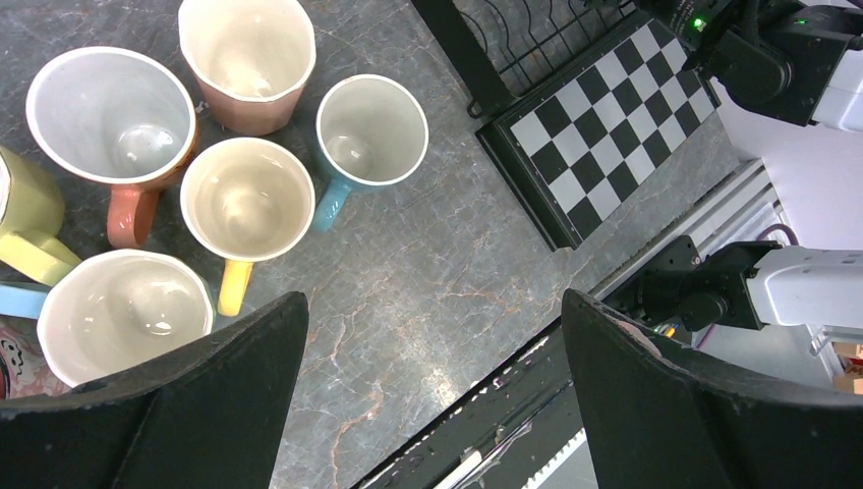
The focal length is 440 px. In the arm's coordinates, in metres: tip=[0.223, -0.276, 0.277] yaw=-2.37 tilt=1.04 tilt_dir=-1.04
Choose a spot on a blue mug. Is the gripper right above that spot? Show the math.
Blue mug: at (369, 124)
Where the gripper would land: (323, 298)
Error right in the image ≈ 0.032 m
Error up in the image ≈ 0.150 m
Image right, in the arm's axes = (cos(yaw), sin(yaw)) = (cos(-2.37), sin(-2.37)) = (-0.717, -0.697)
Image up, in the arm's axes = (-sin(yaw), cos(yaw)) = (0.697, -0.717)
Move = error right · image right + error up · image up = 0.032 · (-0.717, -0.697) + 0.150 · (0.697, -0.717) = (0.082, -0.130) m
Goal = tip + move = (0.223, -0.276) + (0.082, -0.130) = (0.305, -0.406) m
Length of the move = √(0.082² + (-0.130)²) = 0.154 m
Lined up (within 0.02 m)? 0.154 ≥ 0.02, so no
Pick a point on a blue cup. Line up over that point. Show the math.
Blue cup: at (22, 295)
Where the gripper would land: (323, 298)
Error right in the image ≈ -0.172 m
Error up in the image ≈ 0.004 m
Image right, in the arm's axes = (cos(yaw), sin(yaw)) = (cos(-2.37), sin(-2.37)) = (-0.717, -0.697)
Image up, in the arm's axes = (-sin(yaw), cos(yaw)) = (0.697, -0.717)
Move = error right · image right + error up · image up = -0.172 · (-0.717, -0.697) + 0.004 · (0.697, -0.717) = (0.126, 0.117) m
Goal = tip + move = (0.223, -0.276) + (0.126, 0.117) = (0.349, -0.159) m
Length of the move = √(0.126² + 0.117²) = 0.172 m
Already lined up (within 0.02 m)? 0.172 ≥ 0.02, so no
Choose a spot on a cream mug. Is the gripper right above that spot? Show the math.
Cream mug: at (246, 38)
Where the gripper would land: (323, 298)
Error right in the image ≈ -0.069 m
Error up in the image ≈ 0.197 m
Image right, in the arm's axes = (cos(yaw), sin(yaw)) = (cos(-2.37), sin(-2.37)) = (-0.717, -0.697)
Image up, in the arm's axes = (-sin(yaw), cos(yaw)) = (0.697, -0.717)
Move = error right · image right + error up · image up = -0.069 · (-0.717, -0.697) + 0.197 · (0.697, -0.717) = (0.187, -0.093) m
Goal = tip + move = (0.223, -0.276) + (0.187, -0.093) = (0.410, -0.369) m
Length of the move = √(0.187² + (-0.093)²) = 0.209 m
Lined up (within 0.02 m)? 0.209 ≥ 0.02, so no
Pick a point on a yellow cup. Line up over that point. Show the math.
Yellow cup: at (34, 252)
Where the gripper would land: (323, 298)
Error right in the image ≈ -0.169 m
Error up in the image ≈ 0.028 m
Image right, in the arm's axes = (cos(yaw), sin(yaw)) = (cos(-2.37), sin(-2.37)) = (-0.717, -0.697)
Image up, in the arm's axes = (-sin(yaw), cos(yaw)) = (0.697, -0.717)
Move = error right · image right + error up · image up = -0.169 · (-0.717, -0.697) + 0.028 · (0.697, -0.717) = (0.141, 0.098) m
Goal = tip + move = (0.223, -0.276) + (0.141, 0.098) = (0.364, -0.178) m
Length of the move = √(0.141² + 0.098²) = 0.172 m
Already lined up (within 0.02 m)? 0.172 ≥ 0.02, so no
